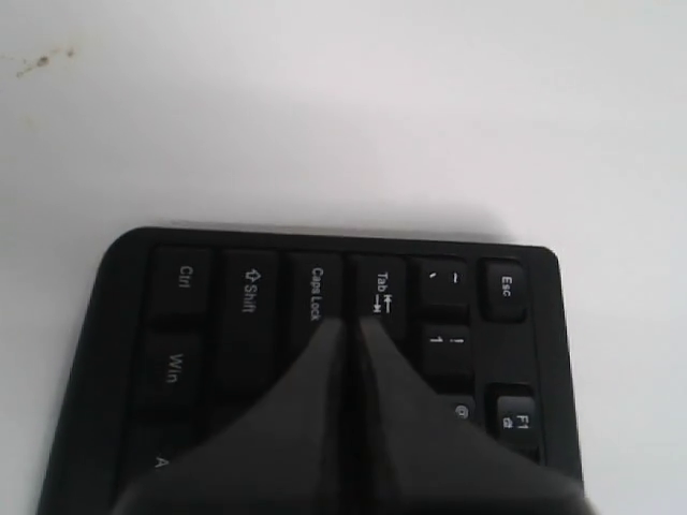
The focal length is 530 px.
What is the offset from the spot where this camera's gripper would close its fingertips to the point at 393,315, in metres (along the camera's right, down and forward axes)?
(0.013, -0.011, 0.033)

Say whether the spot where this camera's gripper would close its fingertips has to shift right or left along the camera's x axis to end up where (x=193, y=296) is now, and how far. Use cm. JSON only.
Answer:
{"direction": "left", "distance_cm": 4.3}

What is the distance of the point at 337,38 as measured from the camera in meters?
0.205

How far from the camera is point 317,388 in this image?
8.3 centimetres

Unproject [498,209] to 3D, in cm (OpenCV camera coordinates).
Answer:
(5.6, -1.0, 19.1)

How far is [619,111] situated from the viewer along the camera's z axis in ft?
0.693

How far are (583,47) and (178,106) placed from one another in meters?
0.162

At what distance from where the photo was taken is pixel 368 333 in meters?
0.106

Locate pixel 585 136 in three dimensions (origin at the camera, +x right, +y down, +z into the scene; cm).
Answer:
(9.3, -3.9, 20.5)

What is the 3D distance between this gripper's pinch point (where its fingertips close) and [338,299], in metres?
0.036

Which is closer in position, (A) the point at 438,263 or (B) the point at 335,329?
(B) the point at 335,329

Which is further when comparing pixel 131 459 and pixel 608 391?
pixel 608 391

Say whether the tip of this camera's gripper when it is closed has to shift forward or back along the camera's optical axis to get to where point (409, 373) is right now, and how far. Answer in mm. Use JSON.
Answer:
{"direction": "back", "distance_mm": 30}

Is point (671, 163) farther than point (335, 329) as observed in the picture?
Yes

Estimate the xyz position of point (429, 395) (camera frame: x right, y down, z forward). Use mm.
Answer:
(14, 25, 83)

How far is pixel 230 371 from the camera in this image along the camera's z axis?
0.143 metres

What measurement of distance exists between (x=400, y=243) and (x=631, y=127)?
0.115 m

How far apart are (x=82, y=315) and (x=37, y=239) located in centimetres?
2.9

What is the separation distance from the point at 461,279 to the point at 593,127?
96mm

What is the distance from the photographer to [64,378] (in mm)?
155

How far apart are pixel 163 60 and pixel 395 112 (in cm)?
8.6

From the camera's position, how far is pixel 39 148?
0.577 feet

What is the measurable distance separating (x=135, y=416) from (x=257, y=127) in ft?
0.335

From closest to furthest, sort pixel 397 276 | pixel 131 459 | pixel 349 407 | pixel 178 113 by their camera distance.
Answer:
1. pixel 349 407
2. pixel 131 459
3. pixel 397 276
4. pixel 178 113

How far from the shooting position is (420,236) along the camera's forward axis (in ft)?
0.603

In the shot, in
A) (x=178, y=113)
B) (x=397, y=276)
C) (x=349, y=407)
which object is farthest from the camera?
(x=178, y=113)

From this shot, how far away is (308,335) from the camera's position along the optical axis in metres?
0.148
